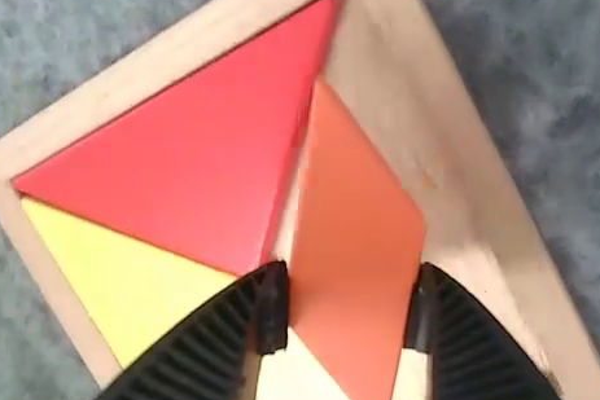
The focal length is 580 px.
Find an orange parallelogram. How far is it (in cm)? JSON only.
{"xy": [353, 247], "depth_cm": 11.3}
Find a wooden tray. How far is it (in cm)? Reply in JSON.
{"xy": [173, 66], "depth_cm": 13.3}
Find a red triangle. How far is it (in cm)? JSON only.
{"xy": [198, 155], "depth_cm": 13.6}
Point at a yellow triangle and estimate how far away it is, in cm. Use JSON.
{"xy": [121, 268], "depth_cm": 14.9}
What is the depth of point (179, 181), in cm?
13.9
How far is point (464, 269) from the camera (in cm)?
13.6
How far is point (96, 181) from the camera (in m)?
0.144
